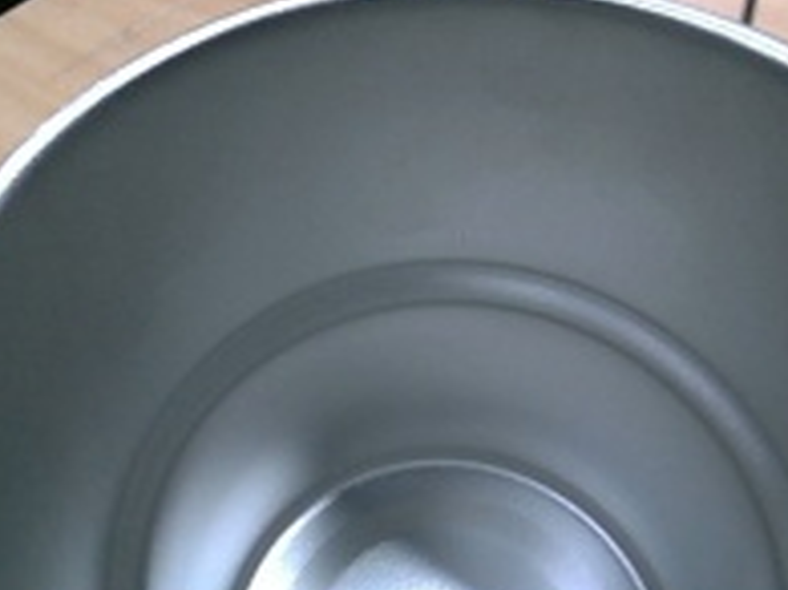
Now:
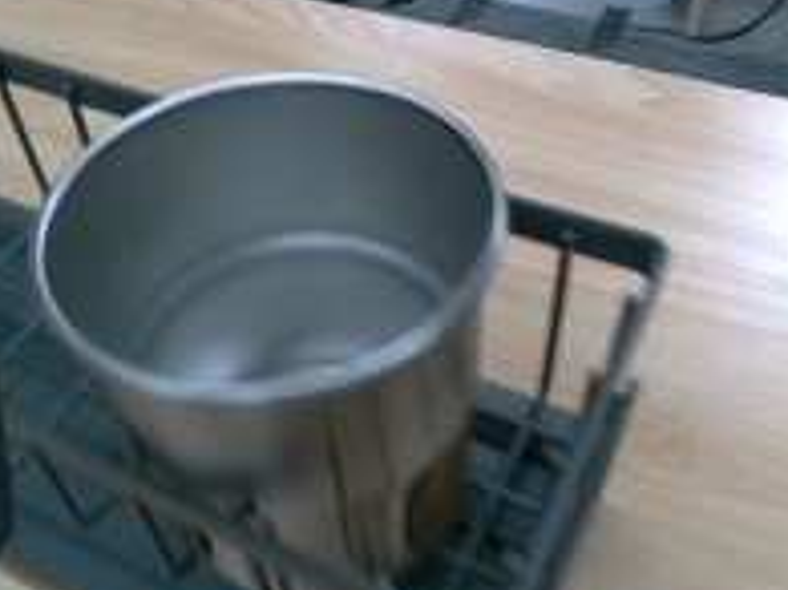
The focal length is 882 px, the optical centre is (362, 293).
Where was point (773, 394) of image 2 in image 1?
out of view
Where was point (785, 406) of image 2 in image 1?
out of view
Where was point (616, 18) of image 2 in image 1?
out of view
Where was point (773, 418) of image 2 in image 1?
out of view
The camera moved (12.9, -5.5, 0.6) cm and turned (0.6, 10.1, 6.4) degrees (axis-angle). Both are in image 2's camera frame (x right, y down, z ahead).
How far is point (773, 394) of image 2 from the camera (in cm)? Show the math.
In image 1: out of view, so can't triangulate
Depth by eye ≈ 26.9 cm
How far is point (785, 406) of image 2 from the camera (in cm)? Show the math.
In image 1: out of view, so can't triangulate
Depth by eye ≈ 26.6 cm
